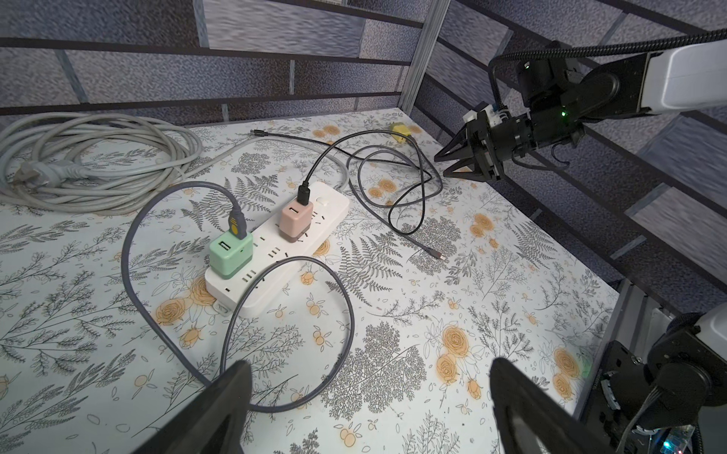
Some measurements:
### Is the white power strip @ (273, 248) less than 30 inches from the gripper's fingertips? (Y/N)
Y

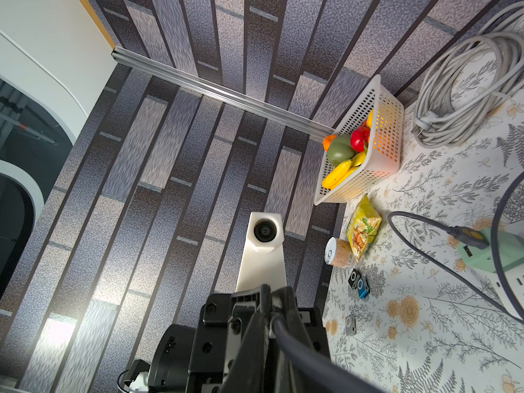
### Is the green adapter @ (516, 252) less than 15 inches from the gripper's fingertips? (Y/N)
Y

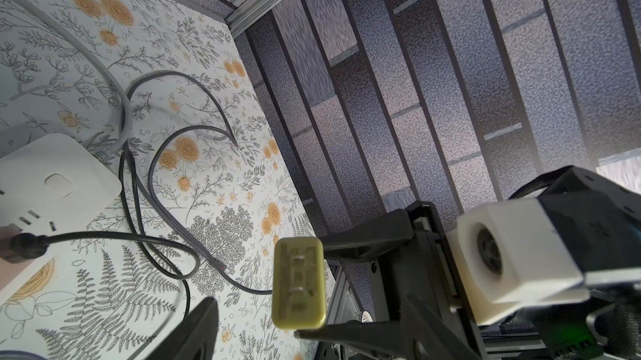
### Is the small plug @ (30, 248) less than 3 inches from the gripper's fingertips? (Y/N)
N

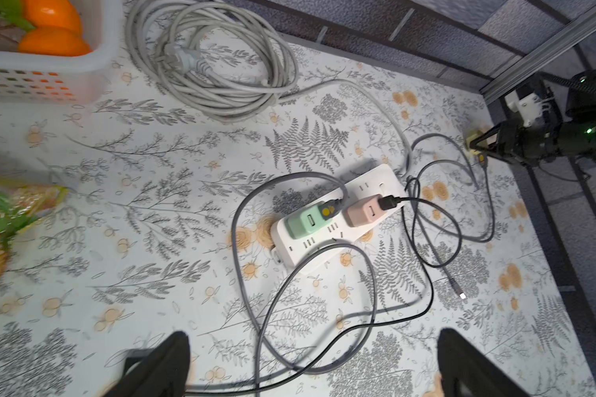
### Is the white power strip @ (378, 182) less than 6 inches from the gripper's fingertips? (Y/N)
N

